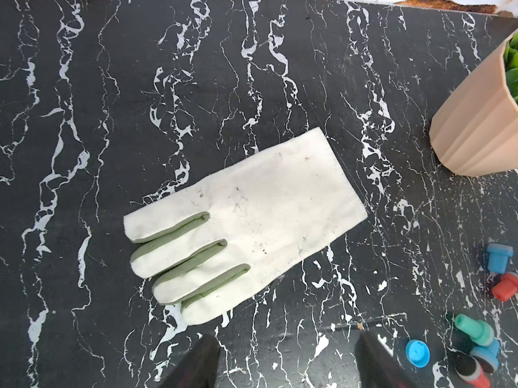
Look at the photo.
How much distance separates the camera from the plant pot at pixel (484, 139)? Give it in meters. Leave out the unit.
0.271
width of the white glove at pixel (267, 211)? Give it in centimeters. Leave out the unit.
13.3
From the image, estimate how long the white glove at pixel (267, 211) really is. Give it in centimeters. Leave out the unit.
24.6
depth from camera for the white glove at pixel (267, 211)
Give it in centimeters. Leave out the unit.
28.4
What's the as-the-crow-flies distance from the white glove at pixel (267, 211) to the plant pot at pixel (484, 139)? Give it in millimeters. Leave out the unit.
256
